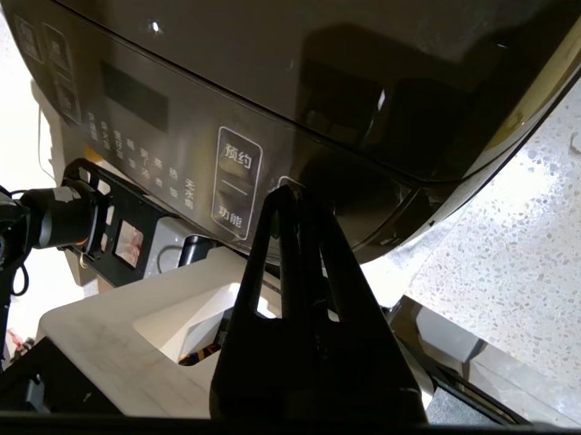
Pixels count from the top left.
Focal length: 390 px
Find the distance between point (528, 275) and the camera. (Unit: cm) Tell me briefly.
The distance between the lens and point (528, 275) is 29.2 centimeters.
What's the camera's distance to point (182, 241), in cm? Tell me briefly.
From the lens, point (182, 241) is about 43.2 centimeters away.
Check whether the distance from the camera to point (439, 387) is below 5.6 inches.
No.
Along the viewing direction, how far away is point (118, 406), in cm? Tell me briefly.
Point (118, 406) is at a depth of 21.6 centimeters.
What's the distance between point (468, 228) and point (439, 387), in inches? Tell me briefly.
Between point (468, 228) and point (439, 387), the distance is 5.5 inches.
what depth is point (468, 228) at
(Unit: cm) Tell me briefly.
The depth of point (468, 228) is 30.2 centimeters.
